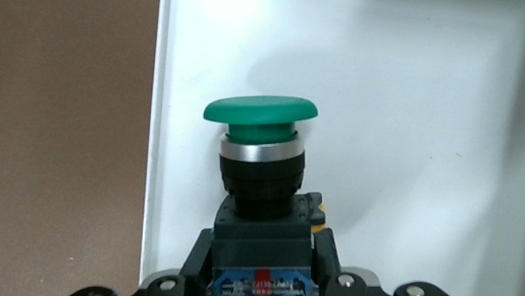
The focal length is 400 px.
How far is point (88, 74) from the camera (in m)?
0.241
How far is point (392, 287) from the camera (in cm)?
23.2
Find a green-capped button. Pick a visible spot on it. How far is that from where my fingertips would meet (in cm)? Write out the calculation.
Where the fingertips would meet: at (265, 248), depth ≈ 16.4 cm
Green-capped button: at (256, 118), depth ≈ 13.3 cm
Ahead = object depth − fingertip depth = 13.3 − 16.4 = -3.1 cm
Right of the fingertips ≈ -0.1 cm
Down from the fingertips ≈ -5.5 cm
Distance = √(ahead² + right² + down²) = √((-3.1)² + (-0.1)² + (-5.5)²) = 6.3 cm
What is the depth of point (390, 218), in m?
0.225
